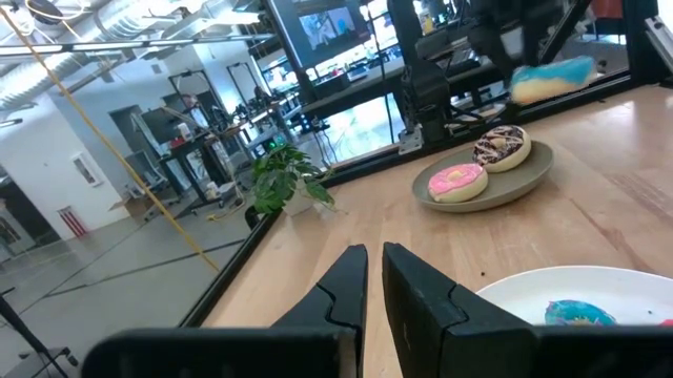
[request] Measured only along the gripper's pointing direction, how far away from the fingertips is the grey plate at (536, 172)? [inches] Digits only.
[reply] 13.0
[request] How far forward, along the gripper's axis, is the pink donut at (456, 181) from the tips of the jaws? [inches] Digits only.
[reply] 13.7
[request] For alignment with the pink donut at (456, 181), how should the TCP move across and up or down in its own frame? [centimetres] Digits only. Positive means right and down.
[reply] [15.0, 8.9]
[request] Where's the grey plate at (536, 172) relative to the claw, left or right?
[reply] right
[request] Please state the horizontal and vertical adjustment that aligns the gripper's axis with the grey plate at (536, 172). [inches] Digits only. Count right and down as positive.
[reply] [9.8, 2.8]
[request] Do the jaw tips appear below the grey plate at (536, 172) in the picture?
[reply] yes
